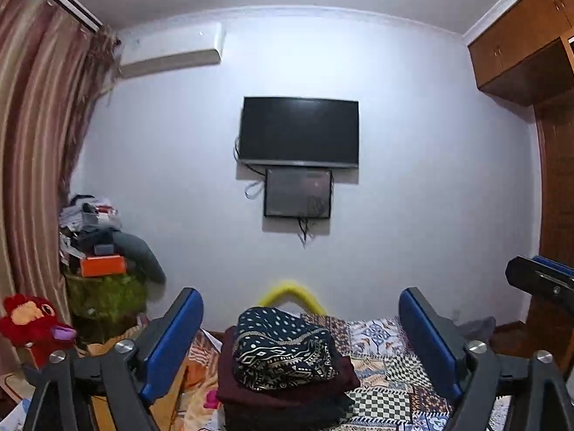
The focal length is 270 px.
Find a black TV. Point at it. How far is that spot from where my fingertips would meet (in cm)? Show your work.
Where the fingertips would meet: at (301, 289), depth ≈ 13.1 cm
Black TV: at (299, 132), depth ≈ 152.1 cm
Ahead = object depth - fingertip depth = 152.1 - 13.1 = 139.0 cm
Right of the fingertips ≈ -1.4 cm
Down from the fingertips ≈ -54.7 cm
Distance = √(ahead² + right² + down²) = √(139.0² + (-1.4)² + (-54.7)²) = 149.4 cm
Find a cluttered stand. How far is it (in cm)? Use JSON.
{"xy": [100, 269], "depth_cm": 109.5}
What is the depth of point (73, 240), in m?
1.20
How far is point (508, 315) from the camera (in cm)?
171.1
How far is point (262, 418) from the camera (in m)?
0.42
